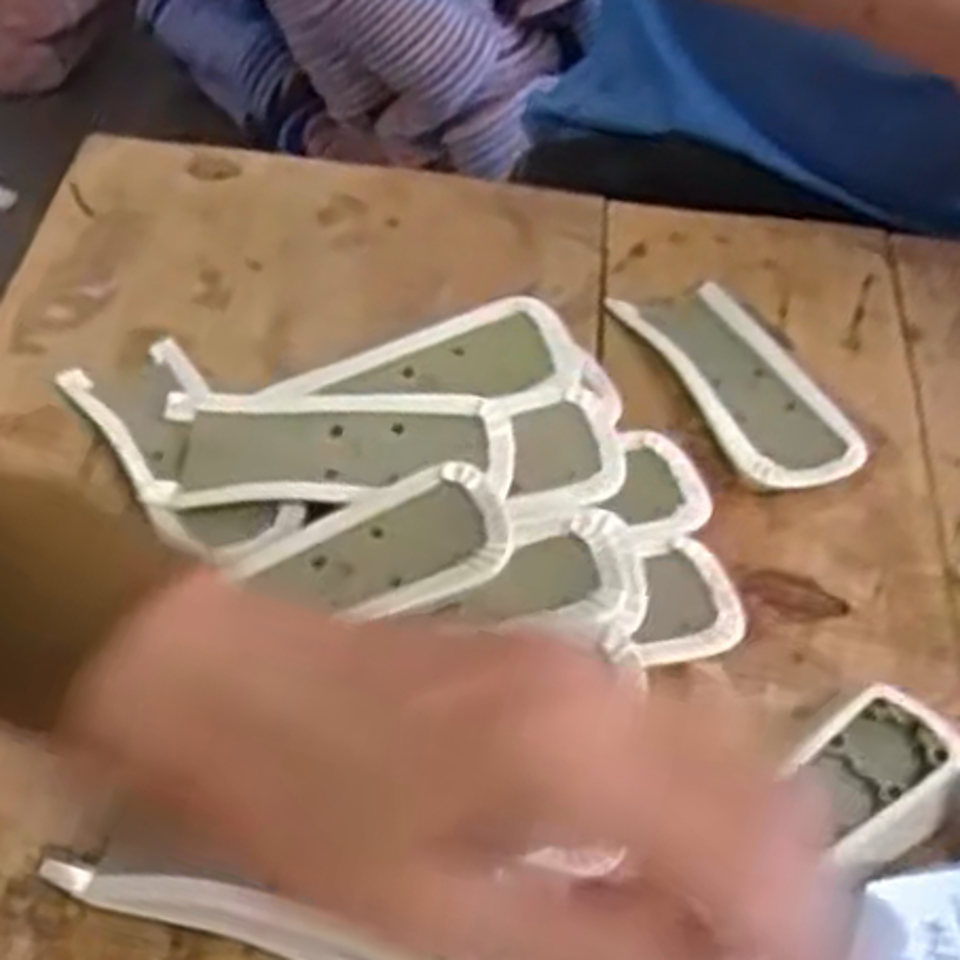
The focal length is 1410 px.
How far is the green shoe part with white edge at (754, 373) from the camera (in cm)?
52.7
